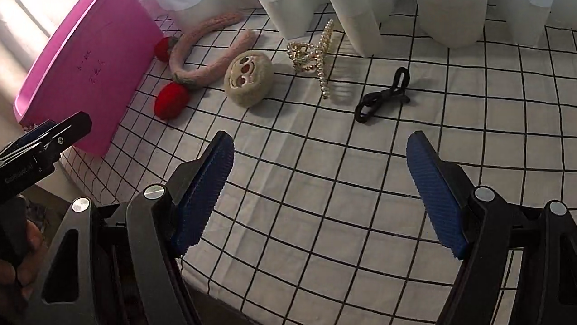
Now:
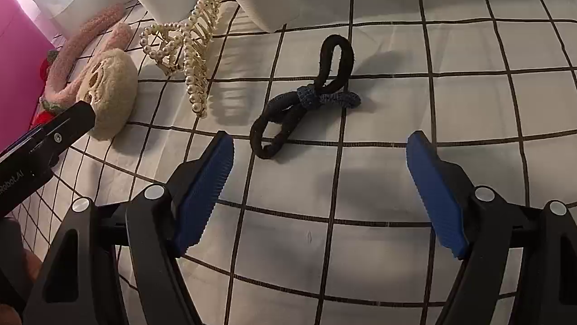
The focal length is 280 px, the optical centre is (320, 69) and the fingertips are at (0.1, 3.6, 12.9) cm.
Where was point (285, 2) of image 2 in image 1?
[375, 42]
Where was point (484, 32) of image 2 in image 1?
[478, 74]
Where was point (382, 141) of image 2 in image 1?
[418, 121]
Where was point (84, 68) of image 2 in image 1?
[219, 57]
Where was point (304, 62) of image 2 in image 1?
[383, 77]
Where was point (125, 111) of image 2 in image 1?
[265, 91]
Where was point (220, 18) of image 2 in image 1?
[332, 42]
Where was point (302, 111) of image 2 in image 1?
[381, 102]
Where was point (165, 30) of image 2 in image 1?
[301, 46]
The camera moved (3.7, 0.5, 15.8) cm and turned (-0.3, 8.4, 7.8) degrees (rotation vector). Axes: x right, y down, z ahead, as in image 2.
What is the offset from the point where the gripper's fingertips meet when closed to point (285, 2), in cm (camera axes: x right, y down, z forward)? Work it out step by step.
In image 1: (375, 42)
Lens distortion: too large to triangulate
Estimated depth ≈ 18.0 cm
Right of the camera = (x - centre x) * depth / focal length = (285 - 320) * 18.0 / 280 = -2.2 cm
Down from the camera = (y - centre y) * depth / focal length = (2 - 69) * 18.0 / 280 = -4.3 cm
From the fingertips = (right, down, depth) - fingertips = (-2.2, -4.3, 18.0) - (0.1, 3.6, 12.9) = (-2.3, -7.9, 5.1) cm
Between the fingers? no
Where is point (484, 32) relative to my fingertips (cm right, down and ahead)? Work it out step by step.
In image 1: (478, 74)
Lens distortion: too large to triangulate
Estimated depth ≈ 14.8 cm
Right of the camera ≈ 10.0 cm
Down from the camera ≈ -2.2 cm
From the fingertips = (right, down, depth) - fingertips = (10.0, -2.2, 14.8) - (0.1, 3.6, 12.9) = (9.9, -5.8, 1.9) cm
Between the fingers? no
